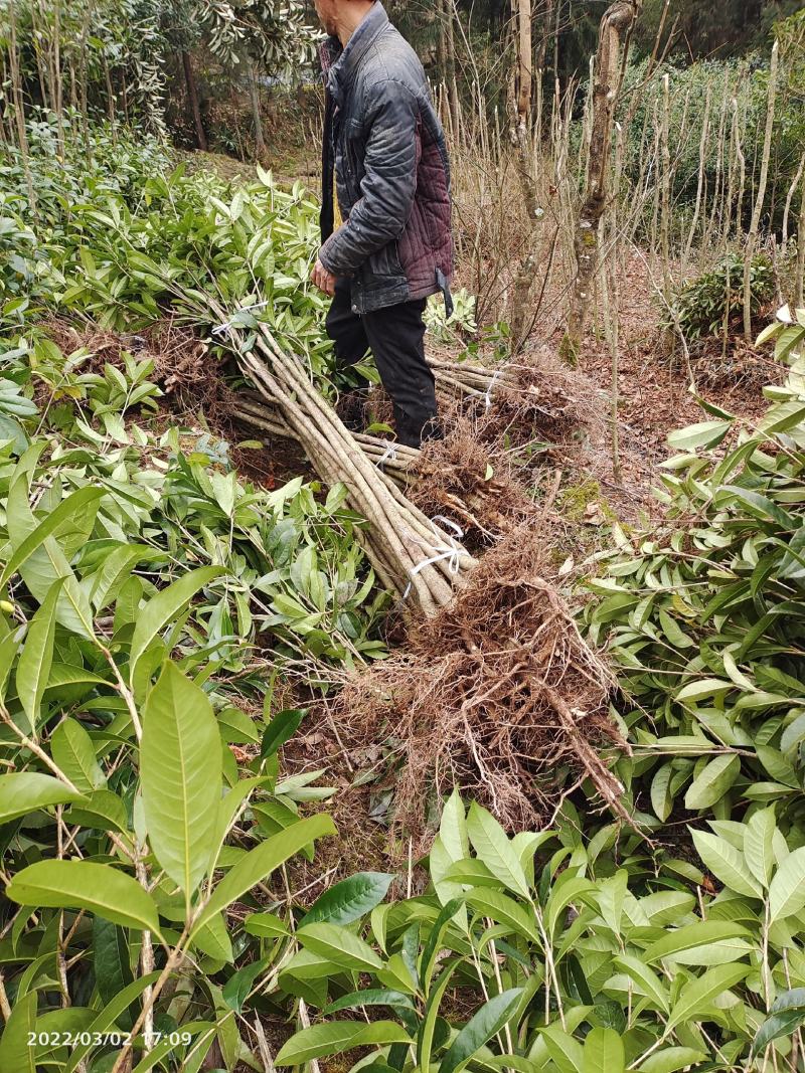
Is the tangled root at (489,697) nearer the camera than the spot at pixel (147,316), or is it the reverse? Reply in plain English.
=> Measured from the camera, the closer of the tangled root at (489,697) and the spot at pixel (147,316) is the tangled root at (489,697).
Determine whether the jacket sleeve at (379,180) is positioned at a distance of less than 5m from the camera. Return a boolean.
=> true
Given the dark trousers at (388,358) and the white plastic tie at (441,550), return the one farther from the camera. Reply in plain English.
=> From the camera's viewpoint, the farther of the dark trousers at (388,358) and the white plastic tie at (441,550) is the dark trousers.
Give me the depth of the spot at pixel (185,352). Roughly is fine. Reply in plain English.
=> The spot at pixel (185,352) lies at roughly 245cm from the camera.
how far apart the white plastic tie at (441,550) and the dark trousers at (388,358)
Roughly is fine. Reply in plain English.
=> A straight line from the white plastic tie at (441,550) to the dark trousers at (388,358) would be 80cm long.
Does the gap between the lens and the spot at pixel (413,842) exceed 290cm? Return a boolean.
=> false
